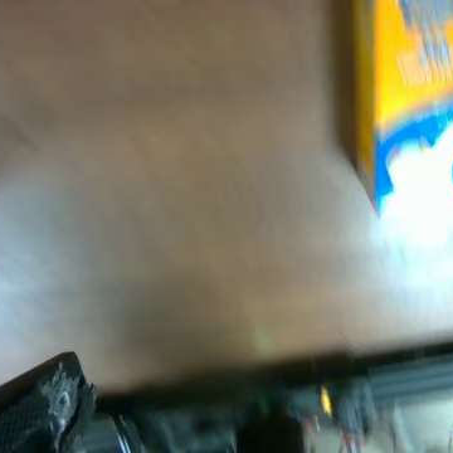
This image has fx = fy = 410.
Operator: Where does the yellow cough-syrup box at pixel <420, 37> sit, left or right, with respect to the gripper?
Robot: right
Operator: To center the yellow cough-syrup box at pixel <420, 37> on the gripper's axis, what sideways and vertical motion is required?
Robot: right: 6.6 centimeters, up: 7.2 centimeters
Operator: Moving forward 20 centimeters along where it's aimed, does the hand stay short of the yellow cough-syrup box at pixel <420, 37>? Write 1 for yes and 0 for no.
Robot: 0
